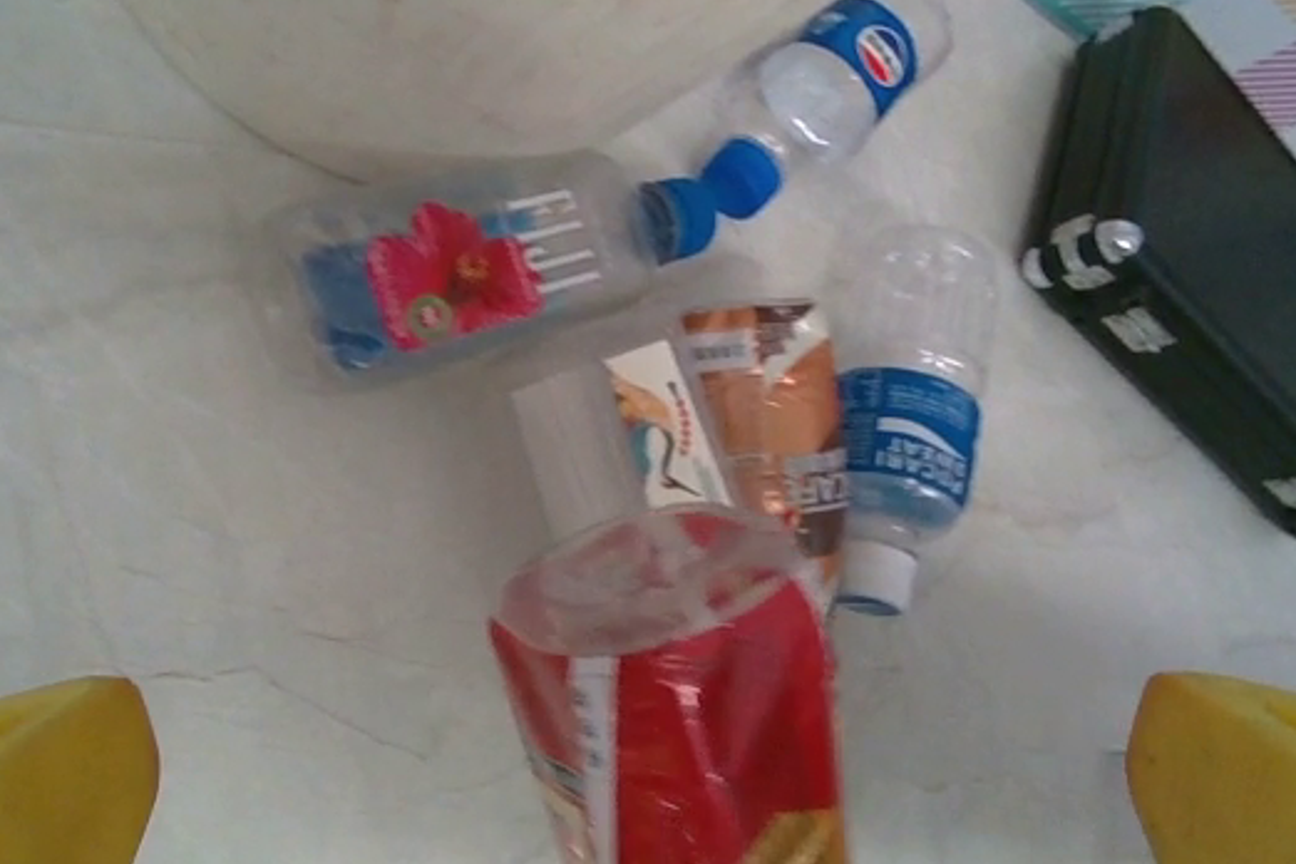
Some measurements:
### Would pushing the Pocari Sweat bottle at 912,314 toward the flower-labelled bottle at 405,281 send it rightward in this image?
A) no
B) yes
A)

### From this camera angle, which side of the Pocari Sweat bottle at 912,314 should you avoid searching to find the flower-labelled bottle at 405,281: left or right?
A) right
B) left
A)

